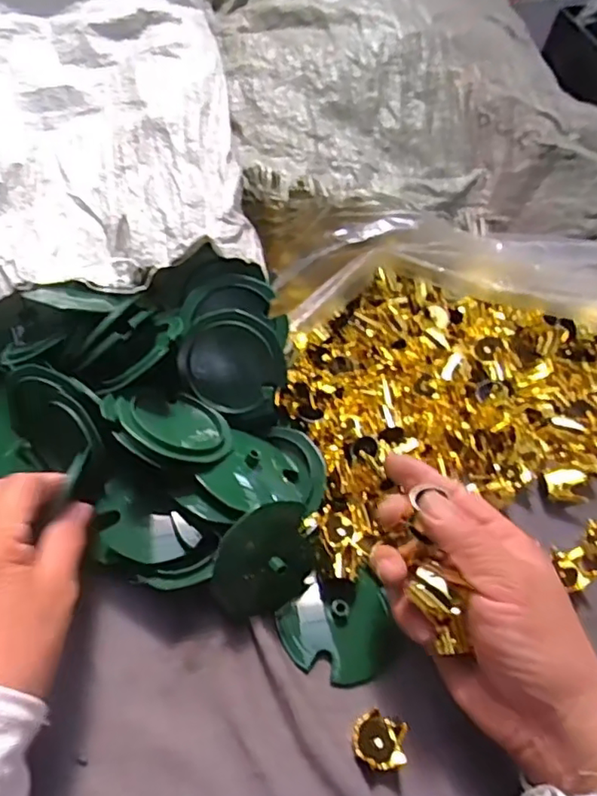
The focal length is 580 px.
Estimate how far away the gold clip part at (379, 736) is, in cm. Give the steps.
Edges: (377, 708), (377, 772)
Actual size ≈ 3.5 cm
Apparent size = 772 - 708 = 64 px
Distance from the camera = focal length * actual size / apparent size = 580 * 3.5 / 64 = 31.7 cm
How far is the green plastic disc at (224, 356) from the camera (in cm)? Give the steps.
Edges: (176, 362), (285, 362)
Actual size ≈ 7.4 cm
Apparent size = 285 - 176 = 109 px
Distance from the camera = focal length * actual size / apparent size = 580 * 7.4 / 109 = 39.4 cm
